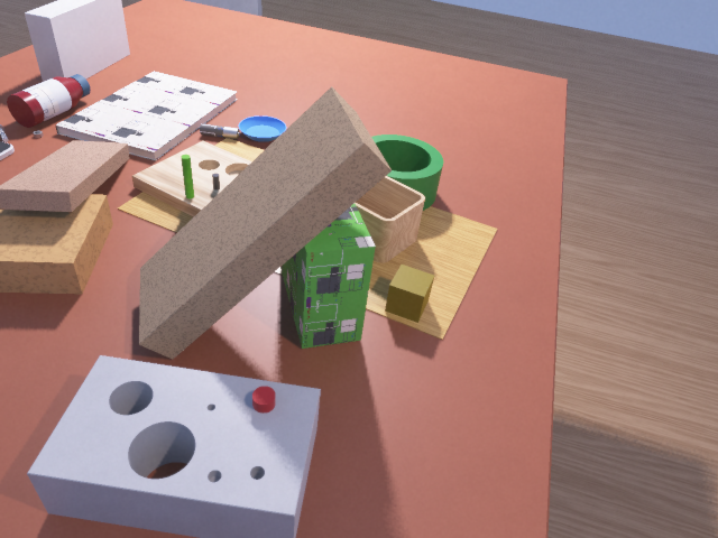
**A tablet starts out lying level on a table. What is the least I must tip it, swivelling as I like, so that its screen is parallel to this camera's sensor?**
roughly 50°

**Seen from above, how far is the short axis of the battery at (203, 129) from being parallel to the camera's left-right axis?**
roughly 89°

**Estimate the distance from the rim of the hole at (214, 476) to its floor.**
roughly 7 mm

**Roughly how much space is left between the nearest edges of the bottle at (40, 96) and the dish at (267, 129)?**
roughly 219 mm

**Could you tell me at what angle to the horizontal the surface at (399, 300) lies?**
roughly 90°

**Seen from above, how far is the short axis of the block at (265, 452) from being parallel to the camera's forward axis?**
roughly 6°

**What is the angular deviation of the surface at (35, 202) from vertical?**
roughly 15°

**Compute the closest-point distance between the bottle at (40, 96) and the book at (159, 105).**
roughly 19 mm

